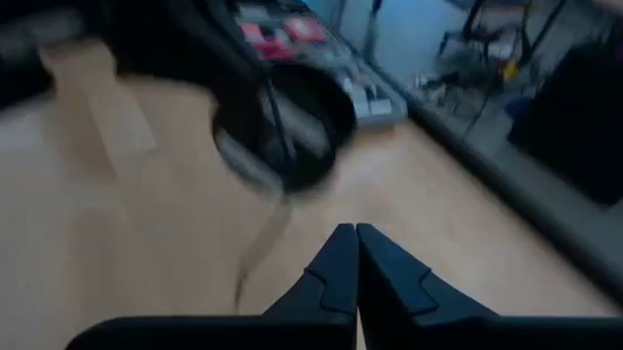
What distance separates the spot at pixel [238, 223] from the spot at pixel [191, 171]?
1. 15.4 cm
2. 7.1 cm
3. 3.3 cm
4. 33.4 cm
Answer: 2
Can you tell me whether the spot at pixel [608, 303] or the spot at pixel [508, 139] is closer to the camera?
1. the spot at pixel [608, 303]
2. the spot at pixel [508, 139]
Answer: 1
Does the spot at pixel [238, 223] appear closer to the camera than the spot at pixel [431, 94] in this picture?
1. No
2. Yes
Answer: 2
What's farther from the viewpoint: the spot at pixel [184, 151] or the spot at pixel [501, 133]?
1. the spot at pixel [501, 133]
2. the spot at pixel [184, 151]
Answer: 1
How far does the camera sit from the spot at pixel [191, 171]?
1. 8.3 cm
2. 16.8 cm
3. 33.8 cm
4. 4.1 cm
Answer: 3
